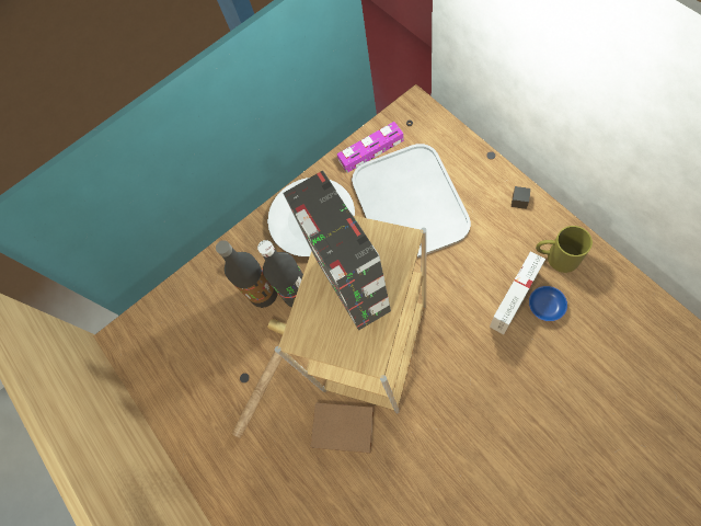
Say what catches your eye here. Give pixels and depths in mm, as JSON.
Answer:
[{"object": "hammer", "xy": [261, 384], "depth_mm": 1266}, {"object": "bowl", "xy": [548, 304], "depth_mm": 1269}, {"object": "box", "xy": [517, 293], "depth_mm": 1203}, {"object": "tray", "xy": [413, 195], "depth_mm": 1424}]

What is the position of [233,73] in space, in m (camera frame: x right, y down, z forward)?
(-0.305, -0.494, 1.403)

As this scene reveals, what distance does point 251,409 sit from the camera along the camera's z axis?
4.097ft

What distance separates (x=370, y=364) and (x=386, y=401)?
16.66 inches

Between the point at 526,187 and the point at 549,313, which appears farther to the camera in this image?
the point at 526,187

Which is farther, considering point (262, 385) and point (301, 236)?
point (301, 236)

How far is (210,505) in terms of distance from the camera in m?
1.204

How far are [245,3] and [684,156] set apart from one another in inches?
75.71

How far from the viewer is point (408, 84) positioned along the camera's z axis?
2413 millimetres

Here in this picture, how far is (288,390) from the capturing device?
1277 millimetres

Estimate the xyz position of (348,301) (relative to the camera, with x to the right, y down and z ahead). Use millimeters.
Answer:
(-2, 53, 726)

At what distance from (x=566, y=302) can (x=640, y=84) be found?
0.492 m

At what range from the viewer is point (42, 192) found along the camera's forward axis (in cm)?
127.3

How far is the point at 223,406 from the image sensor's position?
128.4 centimetres

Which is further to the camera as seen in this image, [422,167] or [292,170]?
[292,170]

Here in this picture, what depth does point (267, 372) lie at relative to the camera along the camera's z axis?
1.275 metres

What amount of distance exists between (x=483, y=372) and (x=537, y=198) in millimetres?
472

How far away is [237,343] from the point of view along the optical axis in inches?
52.67
